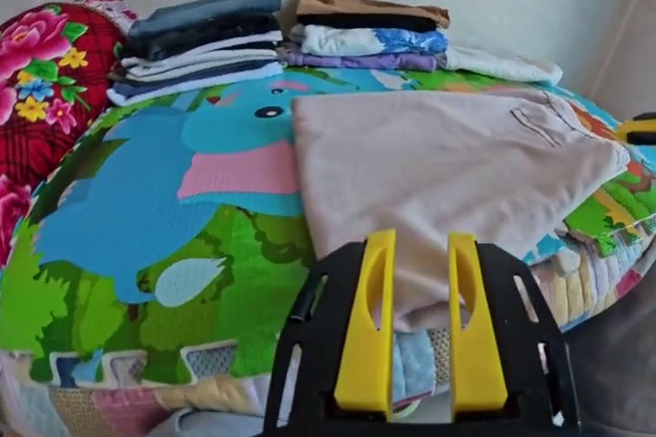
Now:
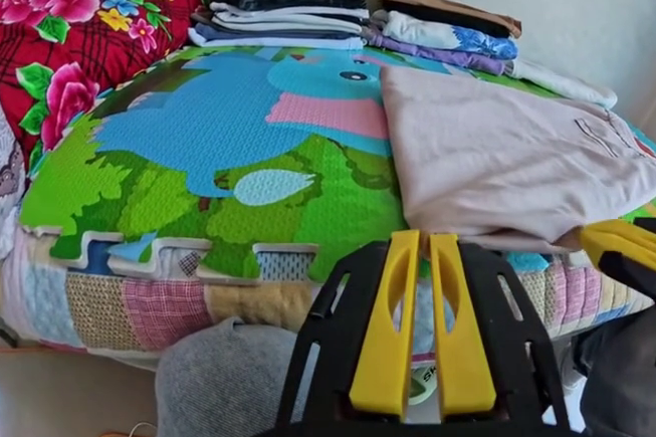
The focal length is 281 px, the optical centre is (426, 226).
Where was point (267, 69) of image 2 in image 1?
[182, 124]
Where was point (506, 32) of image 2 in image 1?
[433, 24]
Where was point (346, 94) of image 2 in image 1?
[258, 141]
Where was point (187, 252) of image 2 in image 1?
[132, 361]
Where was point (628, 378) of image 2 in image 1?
[602, 366]
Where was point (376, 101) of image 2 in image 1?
[288, 143]
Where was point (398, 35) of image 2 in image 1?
[317, 50]
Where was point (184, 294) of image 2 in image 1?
[140, 399]
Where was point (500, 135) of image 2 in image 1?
[422, 156]
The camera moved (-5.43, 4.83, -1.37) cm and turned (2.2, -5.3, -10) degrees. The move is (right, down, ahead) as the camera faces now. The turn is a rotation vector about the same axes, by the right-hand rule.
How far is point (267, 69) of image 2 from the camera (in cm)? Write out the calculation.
Match in image 1: (182, 124)
Lens distortion: too large to triangulate
Depth: about 36.3 cm
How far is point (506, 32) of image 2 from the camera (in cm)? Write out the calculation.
Match in image 1: (433, 24)
Lens distortion: too large to triangulate
Depth: about 63.3 cm
